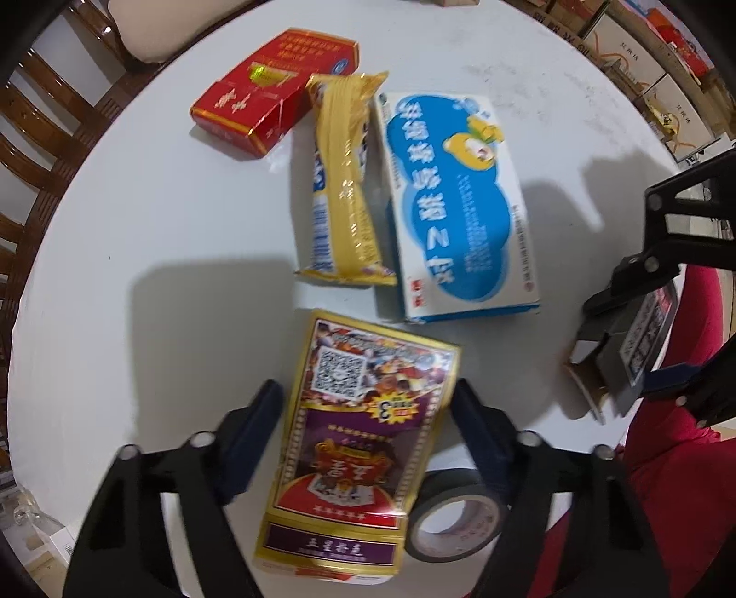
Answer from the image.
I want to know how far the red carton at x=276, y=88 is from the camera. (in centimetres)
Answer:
around 10.4 cm
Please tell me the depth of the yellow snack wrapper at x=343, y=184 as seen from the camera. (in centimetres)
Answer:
around 9.3 cm
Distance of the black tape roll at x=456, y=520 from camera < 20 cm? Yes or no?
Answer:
yes
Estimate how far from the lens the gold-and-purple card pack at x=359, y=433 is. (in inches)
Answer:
around 3.9 in
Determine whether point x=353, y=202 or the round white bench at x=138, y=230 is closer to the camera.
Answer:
point x=353, y=202
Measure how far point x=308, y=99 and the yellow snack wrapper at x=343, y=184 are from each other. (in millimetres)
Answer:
around 73 mm
